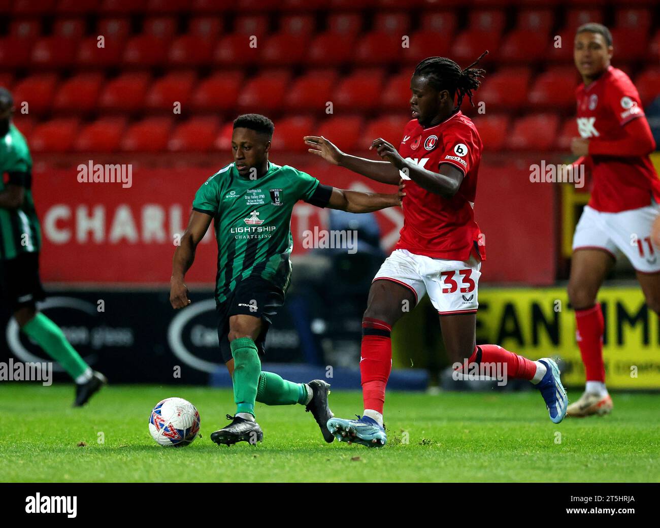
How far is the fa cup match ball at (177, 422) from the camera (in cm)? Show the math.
Opposite edges: (148, 422), (200, 422)
Physical size ~ 25.8 cm
Size in pixels = 200 - 148 = 52 px
Focal length ~ 990 px
Distance = focal length * physical size / size in pixels = 990 * 25.8 / 52 = 491.2 cm
